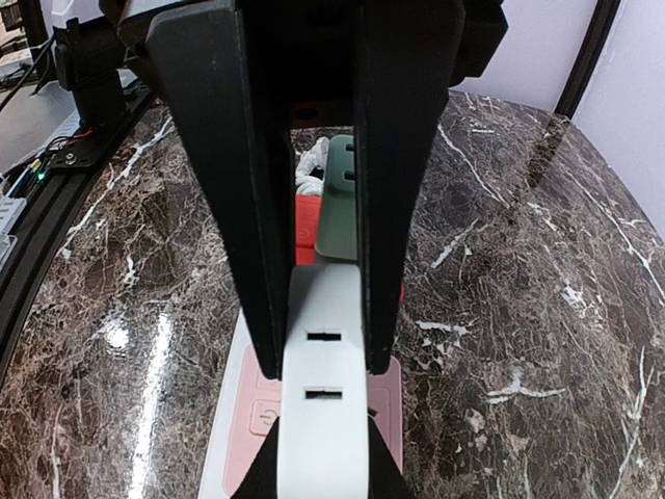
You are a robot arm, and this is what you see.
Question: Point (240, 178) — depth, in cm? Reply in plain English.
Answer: The estimated depth of point (240, 178) from the camera is 6.1cm.

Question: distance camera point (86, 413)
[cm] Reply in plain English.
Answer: Looking through the camera, point (86, 413) is about 17.5cm away.

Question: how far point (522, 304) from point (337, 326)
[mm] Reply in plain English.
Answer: Between point (522, 304) and point (337, 326), the distance is 244mm.

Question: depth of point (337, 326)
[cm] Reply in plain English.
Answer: In this image, the depth of point (337, 326) is roughly 7.3cm.

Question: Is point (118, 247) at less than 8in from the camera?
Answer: Nope

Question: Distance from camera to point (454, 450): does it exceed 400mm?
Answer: Nope

